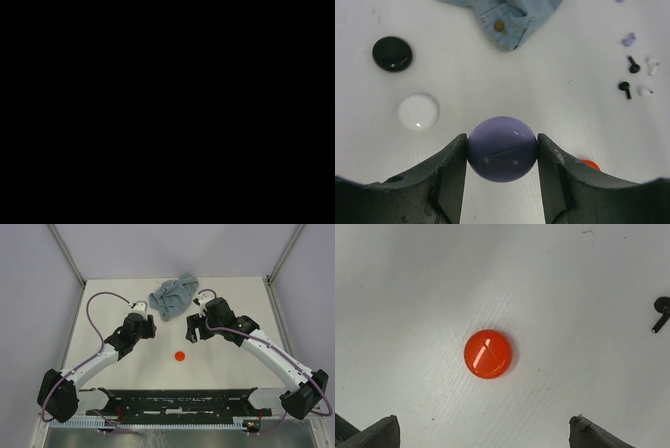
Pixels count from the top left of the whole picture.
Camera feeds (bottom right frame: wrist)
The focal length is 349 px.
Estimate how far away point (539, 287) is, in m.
0.339
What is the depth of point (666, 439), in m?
0.326
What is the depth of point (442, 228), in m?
0.356
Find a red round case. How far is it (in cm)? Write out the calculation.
Position in the image: (488, 353)
Edge pixels: (488, 329), (488, 378)
Span in pixels = 378 − 329 = 49 px
Real span ≈ 4.8 cm
Distance from the camera = focal length × real span ÷ span in pixels = 349 × 4.8 ÷ 49 = 34.2 cm
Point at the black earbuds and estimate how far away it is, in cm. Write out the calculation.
Position in the image: (662, 311)
Edge pixels: (661, 327), (664, 296)
Span in pixels = √((664 − 661)² + (327 − 296)²) = 31 px
Real span ≈ 2.7 cm
Distance from the camera = focal length × real span ÷ span in pixels = 349 × 2.7 ÷ 31 = 30.4 cm
